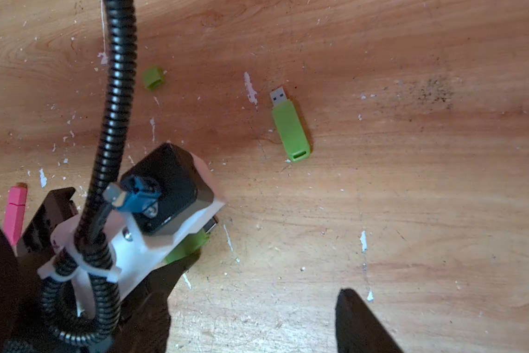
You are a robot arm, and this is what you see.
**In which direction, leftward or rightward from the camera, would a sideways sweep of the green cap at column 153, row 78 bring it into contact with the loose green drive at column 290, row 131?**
rightward

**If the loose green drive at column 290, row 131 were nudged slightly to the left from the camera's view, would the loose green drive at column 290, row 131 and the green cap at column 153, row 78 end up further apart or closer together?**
closer together

